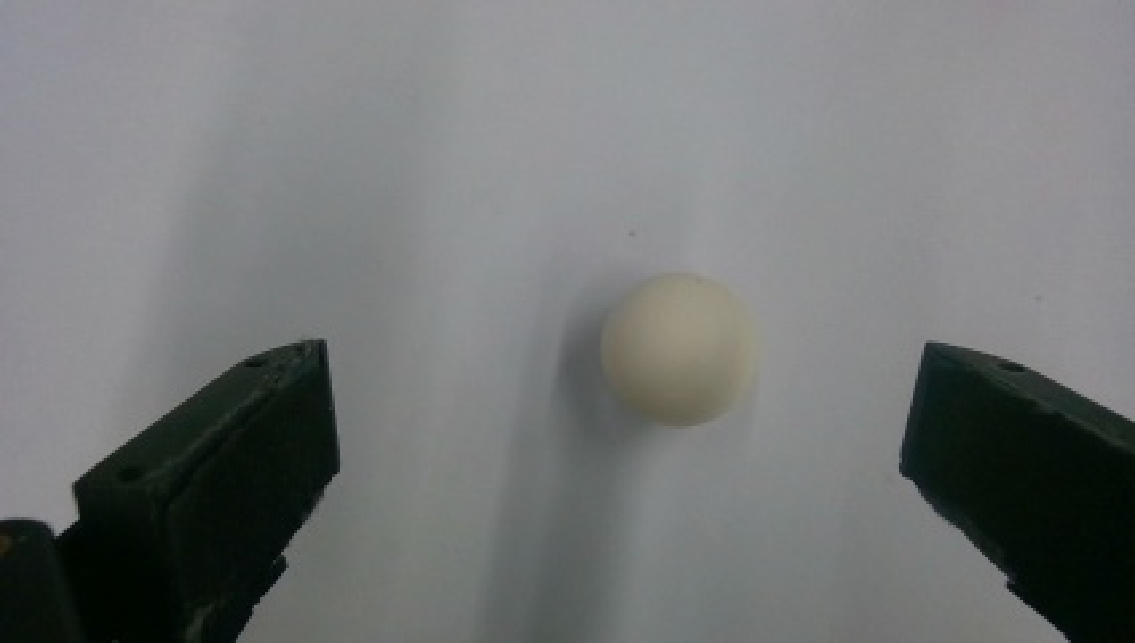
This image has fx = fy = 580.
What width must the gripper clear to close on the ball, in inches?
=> The ball has a width of 1.6 inches.
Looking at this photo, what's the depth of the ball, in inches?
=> The image puts the ball at a depth of 5.5 inches.
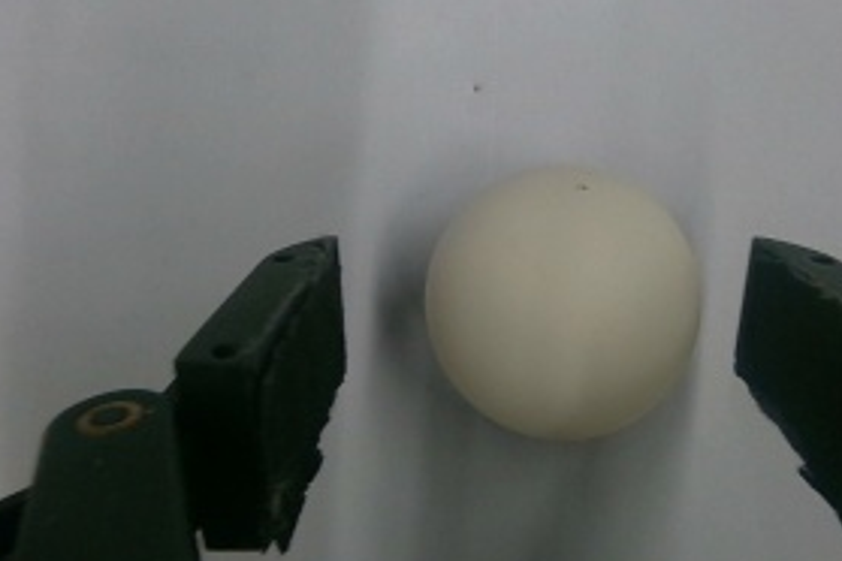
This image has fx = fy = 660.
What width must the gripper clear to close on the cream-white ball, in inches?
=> The cream-white ball has a width of 1.5 inches.
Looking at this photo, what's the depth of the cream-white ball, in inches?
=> The image puts the cream-white ball at a depth of 3.3 inches.
